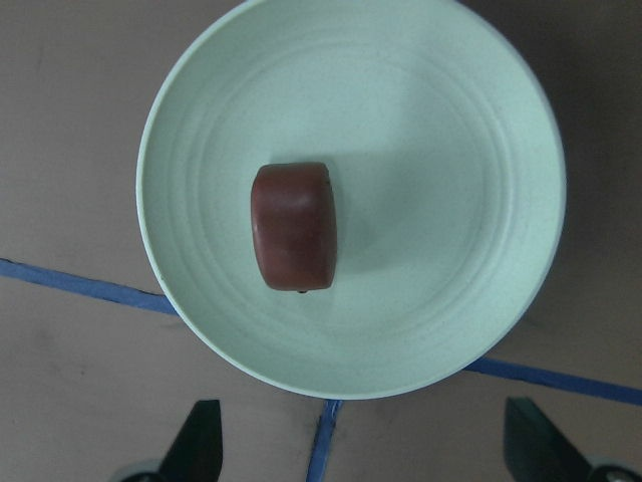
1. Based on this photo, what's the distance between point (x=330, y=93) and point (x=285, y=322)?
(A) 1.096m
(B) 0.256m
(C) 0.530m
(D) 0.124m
D
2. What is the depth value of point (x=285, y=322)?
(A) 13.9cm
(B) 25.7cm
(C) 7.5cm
B
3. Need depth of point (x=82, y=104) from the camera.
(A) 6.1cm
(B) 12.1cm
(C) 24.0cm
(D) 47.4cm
C
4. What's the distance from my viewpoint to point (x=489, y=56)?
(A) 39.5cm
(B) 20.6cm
B
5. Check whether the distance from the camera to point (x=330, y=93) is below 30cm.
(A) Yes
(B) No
A
